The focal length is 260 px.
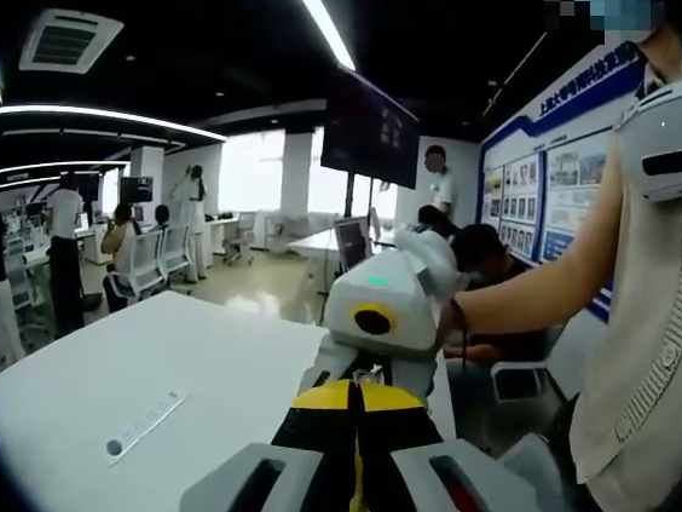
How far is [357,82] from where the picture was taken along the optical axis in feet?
2.311

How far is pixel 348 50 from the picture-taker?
1738mm

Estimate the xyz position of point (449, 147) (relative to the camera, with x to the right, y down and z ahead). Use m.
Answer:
(1.984, -2.041, 4.151)

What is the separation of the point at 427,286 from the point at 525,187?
294.1 centimetres

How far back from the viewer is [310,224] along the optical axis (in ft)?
15.285

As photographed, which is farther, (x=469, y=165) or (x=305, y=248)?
(x=469, y=165)

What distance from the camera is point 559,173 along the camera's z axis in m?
1.500

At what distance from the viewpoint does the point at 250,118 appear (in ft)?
12.961

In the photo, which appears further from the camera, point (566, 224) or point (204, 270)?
point (204, 270)

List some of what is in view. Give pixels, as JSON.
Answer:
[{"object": "flat grey strip", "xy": [144, 426]}]

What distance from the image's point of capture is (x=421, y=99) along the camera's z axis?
310.9 cm

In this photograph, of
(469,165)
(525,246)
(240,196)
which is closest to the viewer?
(525,246)

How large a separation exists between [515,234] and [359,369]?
303.3cm

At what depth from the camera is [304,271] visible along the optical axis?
4091 millimetres

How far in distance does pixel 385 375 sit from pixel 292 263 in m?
4.509

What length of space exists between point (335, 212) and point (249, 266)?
1.864 m

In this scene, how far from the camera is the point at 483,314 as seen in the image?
23.6cm

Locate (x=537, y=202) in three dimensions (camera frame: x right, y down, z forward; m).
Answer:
(1.916, -0.540, 1.929)
